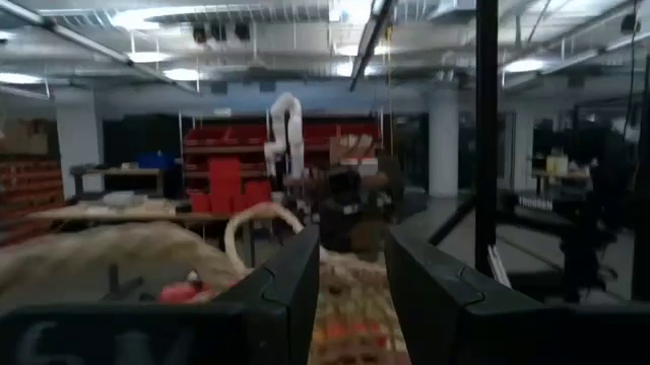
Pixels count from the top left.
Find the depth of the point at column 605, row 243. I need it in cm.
71.1
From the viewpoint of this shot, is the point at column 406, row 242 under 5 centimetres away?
nope
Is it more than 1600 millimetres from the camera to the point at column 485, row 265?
nope
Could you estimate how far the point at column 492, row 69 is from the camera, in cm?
70.5
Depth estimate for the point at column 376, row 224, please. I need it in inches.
24.8
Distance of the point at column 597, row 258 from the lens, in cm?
70.8
